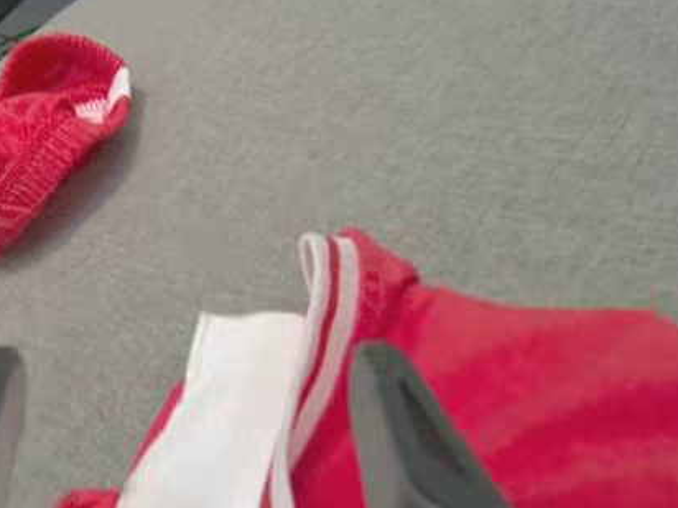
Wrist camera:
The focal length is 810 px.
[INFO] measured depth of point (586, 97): 272mm
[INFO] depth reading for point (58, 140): 290mm
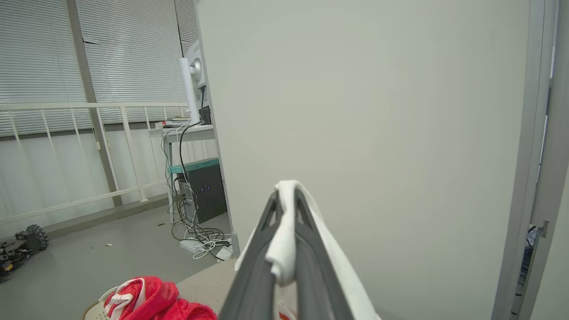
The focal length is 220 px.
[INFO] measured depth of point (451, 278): 450mm
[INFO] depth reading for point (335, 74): 533mm
